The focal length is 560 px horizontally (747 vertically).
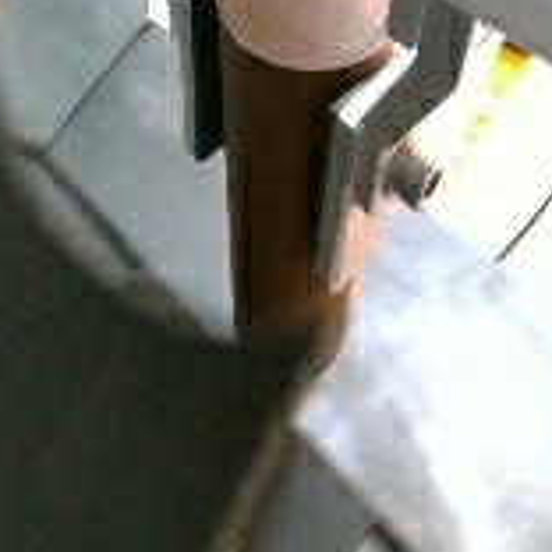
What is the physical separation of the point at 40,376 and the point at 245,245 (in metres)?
0.062

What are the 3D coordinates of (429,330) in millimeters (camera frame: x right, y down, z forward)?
(101, 27, 370)

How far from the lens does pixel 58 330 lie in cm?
10.6

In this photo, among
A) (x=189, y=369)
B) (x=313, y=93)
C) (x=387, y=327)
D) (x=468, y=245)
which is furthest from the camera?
(x=468, y=245)

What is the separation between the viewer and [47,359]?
106mm

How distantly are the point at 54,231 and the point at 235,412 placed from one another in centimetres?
5.0

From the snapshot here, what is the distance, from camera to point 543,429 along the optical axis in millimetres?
333

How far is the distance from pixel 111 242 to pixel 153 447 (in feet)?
1.087

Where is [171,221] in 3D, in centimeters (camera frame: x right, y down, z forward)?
(-7.9, -3.1, 41.4)

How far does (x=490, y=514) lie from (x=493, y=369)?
3.16 inches

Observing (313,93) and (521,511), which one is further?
(521,511)

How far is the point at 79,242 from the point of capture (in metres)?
0.362

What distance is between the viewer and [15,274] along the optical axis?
0.372ft

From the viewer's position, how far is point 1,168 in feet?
0.393

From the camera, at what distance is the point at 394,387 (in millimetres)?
341

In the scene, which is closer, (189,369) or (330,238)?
(189,369)

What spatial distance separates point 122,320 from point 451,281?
1.105ft

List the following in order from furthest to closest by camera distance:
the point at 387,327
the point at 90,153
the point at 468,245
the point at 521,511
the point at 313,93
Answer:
the point at 90,153 > the point at 468,245 > the point at 387,327 > the point at 521,511 > the point at 313,93

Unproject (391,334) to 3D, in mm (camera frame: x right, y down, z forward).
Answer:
(74, 29, 366)

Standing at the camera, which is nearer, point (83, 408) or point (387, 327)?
point (83, 408)

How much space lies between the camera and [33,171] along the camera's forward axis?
1.399ft

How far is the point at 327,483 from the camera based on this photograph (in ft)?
0.587

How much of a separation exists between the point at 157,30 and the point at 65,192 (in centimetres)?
23.0
